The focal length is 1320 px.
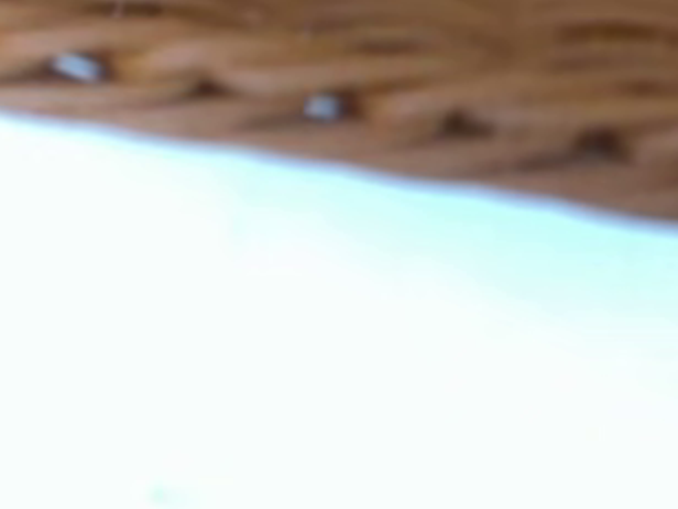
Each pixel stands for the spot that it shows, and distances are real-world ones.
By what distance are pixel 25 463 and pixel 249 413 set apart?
41mm

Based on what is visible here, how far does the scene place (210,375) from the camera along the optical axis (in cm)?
23.1

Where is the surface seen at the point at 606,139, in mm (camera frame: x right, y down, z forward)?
(30, -13, 147)

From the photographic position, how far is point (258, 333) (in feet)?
0.748

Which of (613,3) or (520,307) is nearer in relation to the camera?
(613,3)

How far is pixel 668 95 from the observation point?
14.8 cm

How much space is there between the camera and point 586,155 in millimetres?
147

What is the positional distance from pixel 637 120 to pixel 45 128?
0.107m

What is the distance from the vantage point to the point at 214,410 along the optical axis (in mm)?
234

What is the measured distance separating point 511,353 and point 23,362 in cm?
8.4

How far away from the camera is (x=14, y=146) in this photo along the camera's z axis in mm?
219

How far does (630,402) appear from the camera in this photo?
0.744 ft

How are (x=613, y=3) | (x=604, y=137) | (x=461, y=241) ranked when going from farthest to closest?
(x=461, y=241), (x=613, y=3), (x=604, y=137)

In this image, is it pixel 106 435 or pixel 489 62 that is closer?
pixel 489 62

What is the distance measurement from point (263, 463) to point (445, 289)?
0.047 m

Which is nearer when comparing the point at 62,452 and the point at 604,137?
the point at 604,137

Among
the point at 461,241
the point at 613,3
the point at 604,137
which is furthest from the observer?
the point at 461,241

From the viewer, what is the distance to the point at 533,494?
0.771 ft

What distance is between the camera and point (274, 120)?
5.89 inches

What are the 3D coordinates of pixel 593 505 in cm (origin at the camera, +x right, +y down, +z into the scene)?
(4.6, 4.5, 23.5)

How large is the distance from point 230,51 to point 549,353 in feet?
0.323

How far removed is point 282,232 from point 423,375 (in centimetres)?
3.5

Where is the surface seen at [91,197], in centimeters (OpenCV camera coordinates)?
(-4.0, -0.9, 22.1)
